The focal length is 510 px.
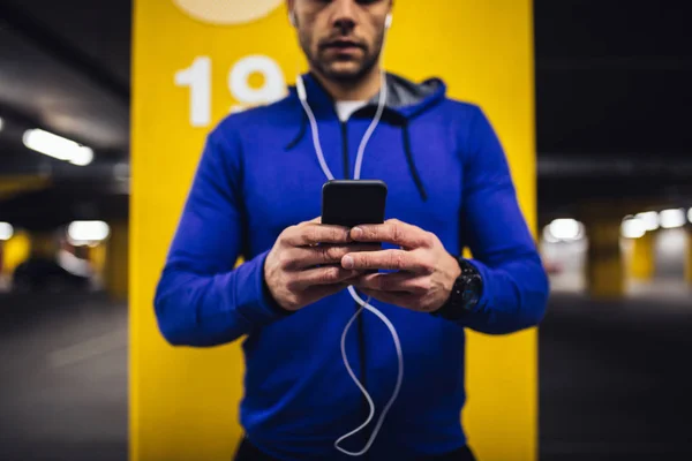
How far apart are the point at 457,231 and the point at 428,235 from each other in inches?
11.0

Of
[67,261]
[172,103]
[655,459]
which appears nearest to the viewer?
[172,103]

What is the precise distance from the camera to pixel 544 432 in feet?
14.6

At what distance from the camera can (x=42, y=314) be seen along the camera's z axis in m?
12.8

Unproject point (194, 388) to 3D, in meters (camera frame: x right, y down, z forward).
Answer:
(-0.54, 0.57, 1.82)

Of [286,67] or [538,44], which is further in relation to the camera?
[538,44]

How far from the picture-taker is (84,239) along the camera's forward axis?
2983 centimetres

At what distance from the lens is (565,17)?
4734 millimetres

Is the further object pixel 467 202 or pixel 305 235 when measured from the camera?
pixel 467 202

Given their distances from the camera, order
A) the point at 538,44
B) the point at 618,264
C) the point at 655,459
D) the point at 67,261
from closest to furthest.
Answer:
the point at 655,459
the point at 538,44
the point at 618,264
the point at 67,261

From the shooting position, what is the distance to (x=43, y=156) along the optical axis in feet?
33.8

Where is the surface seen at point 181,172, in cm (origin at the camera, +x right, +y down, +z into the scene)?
(-59, -21, 183)

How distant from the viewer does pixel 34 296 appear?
1761 cm

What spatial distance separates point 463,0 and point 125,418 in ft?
15.6

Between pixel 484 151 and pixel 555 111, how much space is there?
751 cm

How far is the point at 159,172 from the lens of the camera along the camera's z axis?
1.83m

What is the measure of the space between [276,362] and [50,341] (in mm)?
9595

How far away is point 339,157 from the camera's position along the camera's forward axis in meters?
1.03

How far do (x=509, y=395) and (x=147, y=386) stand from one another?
1.30 metres

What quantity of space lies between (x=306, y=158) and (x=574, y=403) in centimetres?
523

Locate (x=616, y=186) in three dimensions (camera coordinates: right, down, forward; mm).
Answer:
(7023, -1153, 13133)

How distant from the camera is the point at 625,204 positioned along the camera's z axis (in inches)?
676

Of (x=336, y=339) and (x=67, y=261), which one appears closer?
(x=336, y=339)
